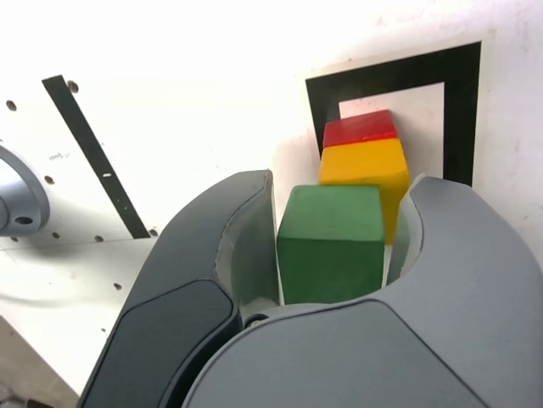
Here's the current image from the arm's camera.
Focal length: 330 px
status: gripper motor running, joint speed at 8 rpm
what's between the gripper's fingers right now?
a green block
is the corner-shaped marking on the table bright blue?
no, it's black
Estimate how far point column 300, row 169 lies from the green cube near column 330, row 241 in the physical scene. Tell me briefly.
I get 0.132 m.
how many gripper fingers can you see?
two
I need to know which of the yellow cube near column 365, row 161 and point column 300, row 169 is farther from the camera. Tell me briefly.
Point column 300, row 169, I'd say.
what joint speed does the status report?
the joint speed is 8 rpm.
